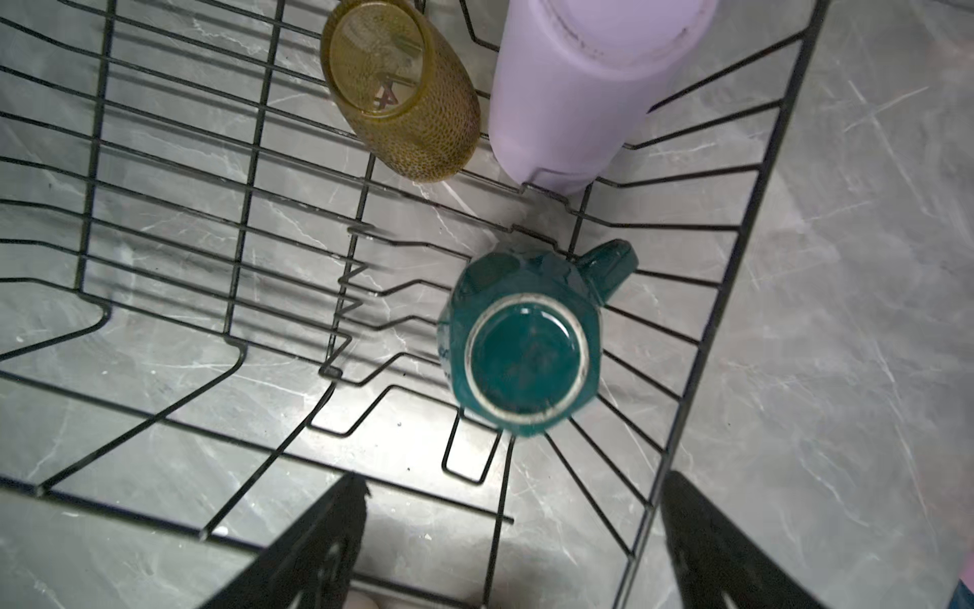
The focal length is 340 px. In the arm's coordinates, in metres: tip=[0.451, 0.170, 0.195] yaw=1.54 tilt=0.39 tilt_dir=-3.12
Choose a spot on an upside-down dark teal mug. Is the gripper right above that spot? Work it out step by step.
Upside-down dark teal mug: at (522, 359)
Spot straight below the gripper: (508, 428)
Error right in the image ≈ 0.005 m
Error up in the image ≈ 0.024 m
Image right, in the arm's axes = (cos(yaw), sin(yaw)) = (cos(1.54), sin(1.54)) = (0.031, 1.000)
Image up, in the arm's axes = (-sin(yaw), cos(yaw)) = (-1.000, 0.031)
Move = error right · image right + error up · image up = 0.005 · (0.031, 1.000) + 0.024 · (-1.000, 0.031) = (-0.024, 0.006) m
New position = tip + move = (0.451, 0.170) + (-0.024, 0.006) = (0.427, 0.176) m
Distance to move = √((-0.024)² + 0.006²) = 0.025 m
Lined up (within 0.02 m)? 0.025 ≥ 0.02, so no
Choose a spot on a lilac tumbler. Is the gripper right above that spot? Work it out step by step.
Lilac tumbler: at (579, 89)
Spot straight below the gripper: (508, 428)
Error right in the image ≈ 0.023 m
Error up in the image ≈ 0.109 m
Image right, in the arm's axes = (cos(yaw), sin(yaw)) = (cos(1.54), sin(1.54)) = (0.031, 1.000)
Image up, in the arm's axes = (-sin(yaw), cos(yaw)) = (-1.000, 0.031)
Move = error right · image right + error up · image up = 0.023 · (0.031, 1.000) + 0.109 · (-1.000, 0.031) = (-0.108, 0.026) m
New position = tip + move = (0.451, 0.170) + (-0.108, 0.026) = (0.343, 0.196) m
Distance to move = √((-0.108)² + 0.026²) = 0.111 m
Lined up (within 0.02 m)? 0.111 ≥ 0.02, so no
